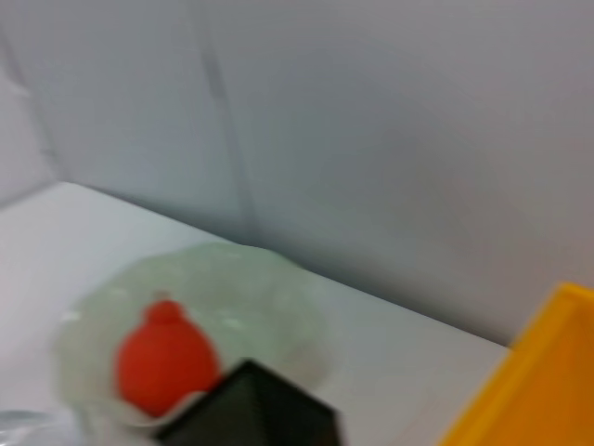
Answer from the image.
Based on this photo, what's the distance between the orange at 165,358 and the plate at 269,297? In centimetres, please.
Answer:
13.6 cm
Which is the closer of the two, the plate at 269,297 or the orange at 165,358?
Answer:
the orange
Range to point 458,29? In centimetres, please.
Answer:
38.2 cm
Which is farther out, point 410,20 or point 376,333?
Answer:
point 376,333
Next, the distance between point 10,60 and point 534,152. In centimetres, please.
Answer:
72.4 cm
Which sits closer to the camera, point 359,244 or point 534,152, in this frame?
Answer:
point 534,152
